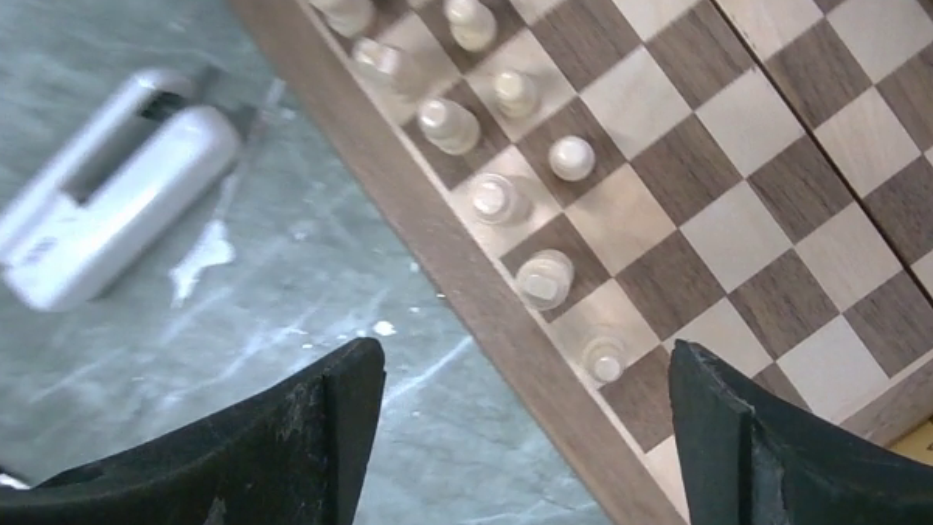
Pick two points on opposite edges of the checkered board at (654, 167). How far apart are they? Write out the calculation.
Physical size ≈ 12.2 cm
Endpoints: (498, 276), (772, 85)
Size in the image = √((772 - 498)² + (276 - 85)²) = 334 px
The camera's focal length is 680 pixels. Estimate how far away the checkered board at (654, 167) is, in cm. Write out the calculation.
Depth = focal length · physical size / size in the image = 680 · 12.2 / 334 = 24.8 cm
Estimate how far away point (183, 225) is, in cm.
28.1
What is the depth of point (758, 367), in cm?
25.1
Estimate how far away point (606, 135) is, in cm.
24.8
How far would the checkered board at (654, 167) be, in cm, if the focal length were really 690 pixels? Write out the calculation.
Depth = focal length · physical size / size in the image = 690 · 12.2 / 334 = 25.2 cm
